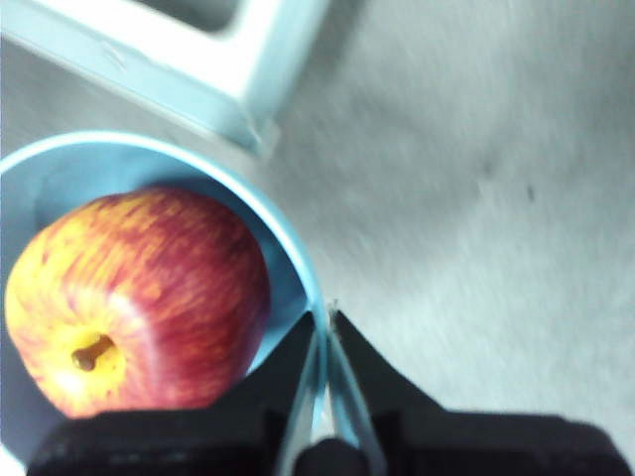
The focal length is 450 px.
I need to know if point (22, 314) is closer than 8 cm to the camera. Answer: No
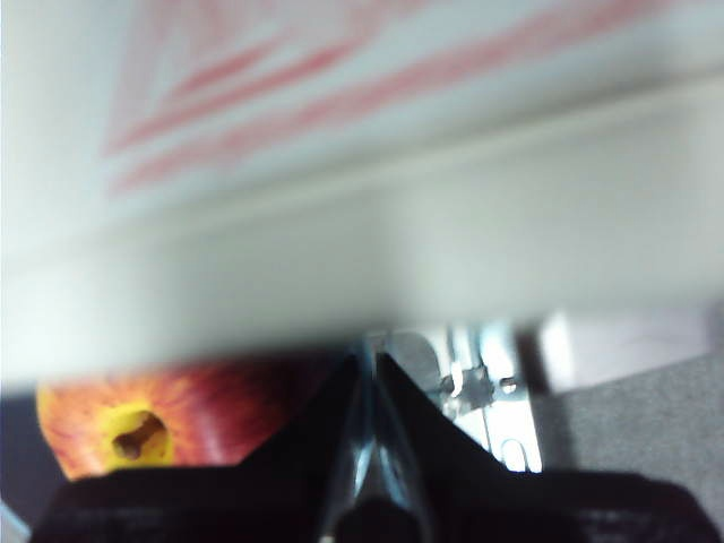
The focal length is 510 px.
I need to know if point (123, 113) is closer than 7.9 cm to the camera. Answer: No
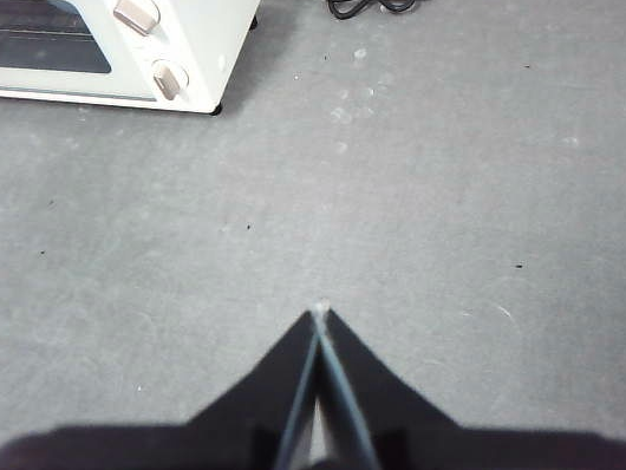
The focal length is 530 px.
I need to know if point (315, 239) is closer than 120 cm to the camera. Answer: Yes
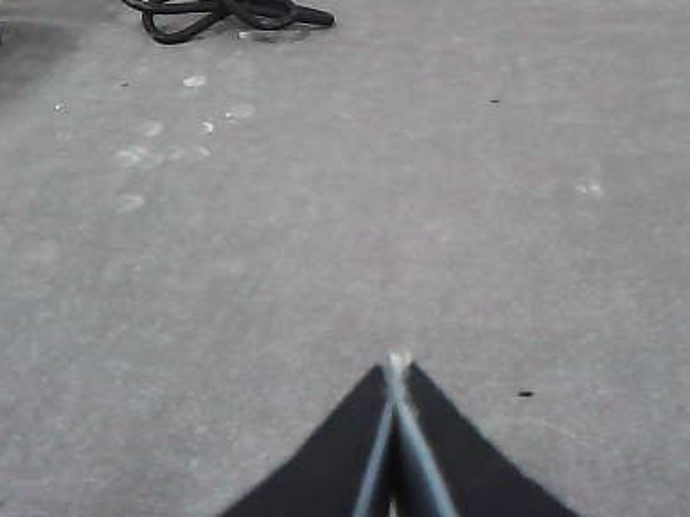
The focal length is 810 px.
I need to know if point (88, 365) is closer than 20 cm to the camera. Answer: No
